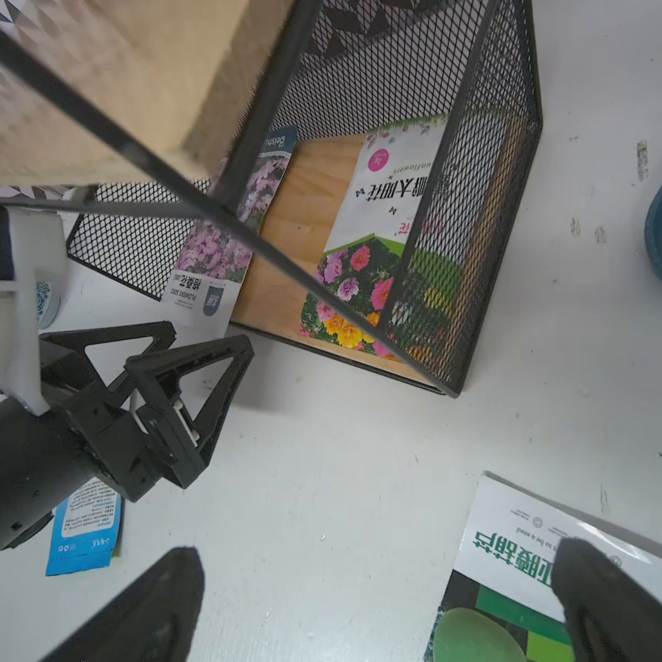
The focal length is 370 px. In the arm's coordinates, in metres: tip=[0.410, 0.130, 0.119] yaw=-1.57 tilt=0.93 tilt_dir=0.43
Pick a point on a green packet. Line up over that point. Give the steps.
Green packet: pixel (507, 539)
Spot straight below the gripper: (451, 522)
Error right in the picture ~ 0.026 m
Error up in the picture ~ -0.005 m
Picture right, in the arm's axes = (cos(yaw), sin(yaw)) = (cos(-1.57), sin(-1.57)) = (0.001, -1.000)
Picture up, in the arm's axes = (-sin(yaw), cos(yaw)) = (1.000, 0.001)
Move = error right * picture right + error up * picture up = 0.026 * (0.001, -1.000) + (-0.005) * (1.000, 0.001) = (-0.005, -0.026) m
Target = tip + move = (0.410, 0.130) + (-0.005, -0.026) = (0.405, 0.104) m
Length of the move = sqrt((-0.005)**2 + (-0.026)**2) = 0.026 m
Already lined up (within 0.02 m)? 0.026 >= 0.02, so no
